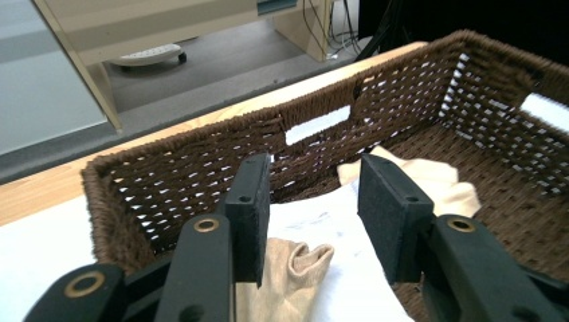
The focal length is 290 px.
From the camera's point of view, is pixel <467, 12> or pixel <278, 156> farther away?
Pixel <467, 12>
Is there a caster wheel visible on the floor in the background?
Yes, there is.
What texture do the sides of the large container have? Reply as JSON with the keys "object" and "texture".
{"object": "container sides", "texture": "woven with small gaps"}
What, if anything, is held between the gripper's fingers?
The gripper's fingers are apart and don't appear to be gripping anything.
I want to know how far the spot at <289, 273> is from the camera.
18.8 cm
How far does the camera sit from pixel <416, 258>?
7.6 cm
